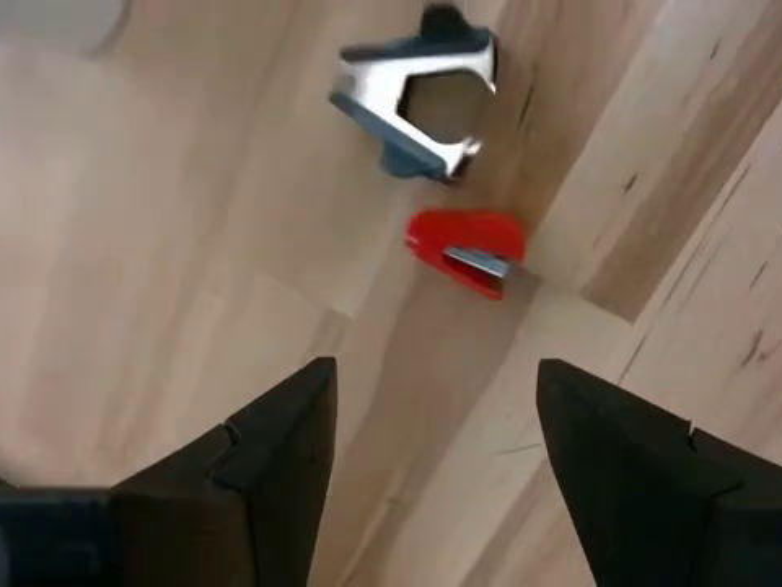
Q1. Which direction and how far sideways to align the fingertips with the small red stapler? Tell me briefly.
A1. Probably 1.6 cm to the right.

Q2. in gripper frame, up/down to the small red stapler? Answer in a sentence.
A2. Shift 1.4 cm up to line up.

Q3. how far forward along the tool axis is the small red stapler relative to the finger tips
Tell me briefly.
A3. Looks like 7.2 cm.

